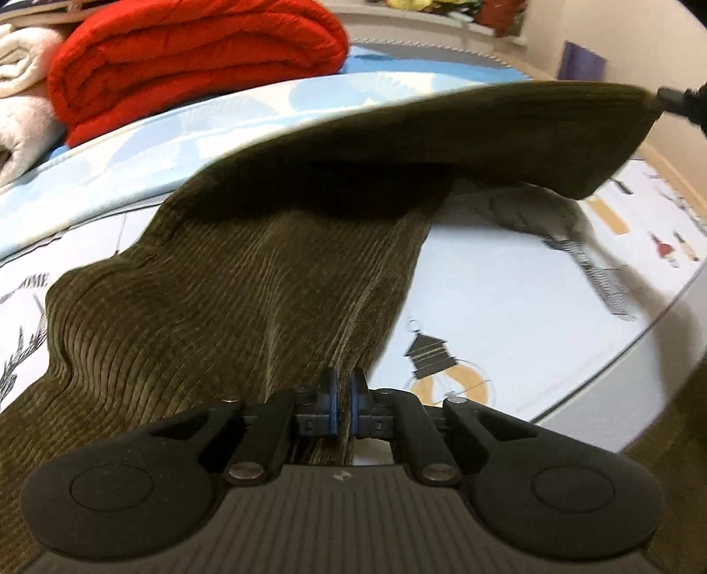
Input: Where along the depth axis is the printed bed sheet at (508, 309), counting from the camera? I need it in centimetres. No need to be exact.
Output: 25cm
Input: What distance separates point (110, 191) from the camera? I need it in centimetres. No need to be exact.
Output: 31cm
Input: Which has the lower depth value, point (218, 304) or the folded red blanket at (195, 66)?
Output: point (218, 304)
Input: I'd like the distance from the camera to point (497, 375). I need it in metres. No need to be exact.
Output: 0.21m
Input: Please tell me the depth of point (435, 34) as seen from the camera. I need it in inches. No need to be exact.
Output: 35in
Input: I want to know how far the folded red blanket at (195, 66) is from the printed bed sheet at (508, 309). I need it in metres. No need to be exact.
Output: 0.58m
